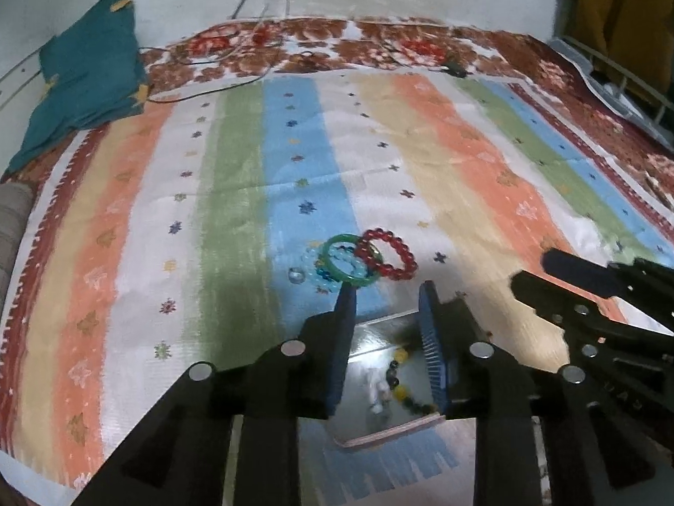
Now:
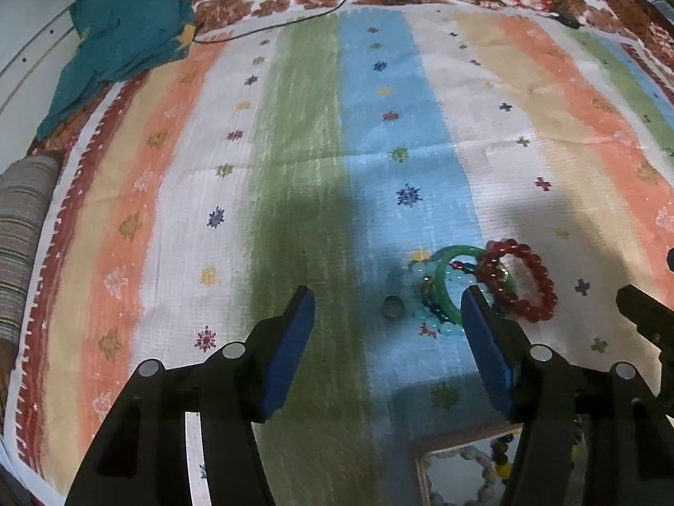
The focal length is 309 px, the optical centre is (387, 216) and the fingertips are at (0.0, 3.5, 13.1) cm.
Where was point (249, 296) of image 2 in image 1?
[200, 274]
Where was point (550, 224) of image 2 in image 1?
[413, 219]
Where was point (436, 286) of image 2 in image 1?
[326, 261]
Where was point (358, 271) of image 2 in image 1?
[273, 256]
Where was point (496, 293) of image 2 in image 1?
[368, 262]
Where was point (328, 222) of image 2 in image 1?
[253, 227]
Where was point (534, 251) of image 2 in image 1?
[397, 235]
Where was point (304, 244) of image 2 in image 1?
[237, 241]
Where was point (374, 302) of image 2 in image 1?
[284, 274]
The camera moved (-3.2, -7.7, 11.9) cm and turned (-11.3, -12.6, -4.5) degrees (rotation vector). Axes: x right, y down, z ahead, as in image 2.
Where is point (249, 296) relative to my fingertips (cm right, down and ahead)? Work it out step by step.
In image 1: (200, 274)
Lens distortion: significant, but it mostly cancels in the depth
Without the rotation = (200, 274) rotated by (11.3, 12.6, 4.5) degrees = (284, 199)
Parallax in y = 199 - 296 = -97 px
Pixels from centre = 199 - 216 = -17 px
Depth = (focal length × move down - pixels from centre × move ahead) / parallax = (309 × (-7.7) - (-17) × 11.9) / (-97) = (-2379.3 - (-202.3)) / (-97) = -2177 / (-97) = 22.4 cm
Right of the camera ≈ -11.0 cm
Down from the camera ≈ 6.4 cm
From the fingertips = (right, down, depth) - fingertips = (-11.0, 6.4, 22.4) - (0.0, 3.5, 13.1) = (-11.0, 2.9, 9.3) cm
Would the fingertips close on that exact spot? no
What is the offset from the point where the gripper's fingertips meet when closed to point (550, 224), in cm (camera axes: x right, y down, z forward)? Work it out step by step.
In image 1: (413, 219)
Lens distortion: too large to triangulate
Depth ≈ 26.6 cm
Right of the camera ≈ 15.6 cm
Down from the camera ≈ 0.7 cm
From the fingertips = (right, down, depth) - fingertips = (15.6, 0.7, 26.6) - (0.0, 3.5, 13.1) = (15.6, -2.8, 13.5) cm
Would the fingertips close on that exact spot? no
